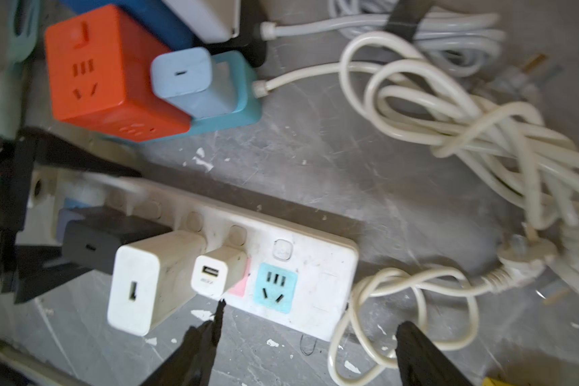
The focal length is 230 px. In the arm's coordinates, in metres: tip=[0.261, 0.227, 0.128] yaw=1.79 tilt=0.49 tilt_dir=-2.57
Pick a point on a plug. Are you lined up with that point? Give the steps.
Plug: pixel (219, 271)
Going straight down, the gripper lands at: (323, 270)
Gap right in the picture ≈ -0.072 m
Gap up in the picture ≈ 0.005 m
Picture right, in the arm's axes = (cos(yaw), sin(yaw)) = (cos(1.79), sin(1.79)) = (-0.217, 0.976)
Picture up, in the arm's axes = (-sin(yaw), cos(yaw)) = (-0.976, -0.217)
Move = gap right · picture right + gap up · picture up = -0.072 · (-0.217, 0.976) + 0.005 · (-0.976, -0.217) = (0.011, -0.071) m
Goal = tip + move = (0.261, 0.227) + (0.011, -0.071) = (0.272, 0.156) m
Length of the move = √(0.011² + (-0.071)²) = 0.072 m
Lined up (within 0.02 m)? 0.072 ≥ 0.02, so no
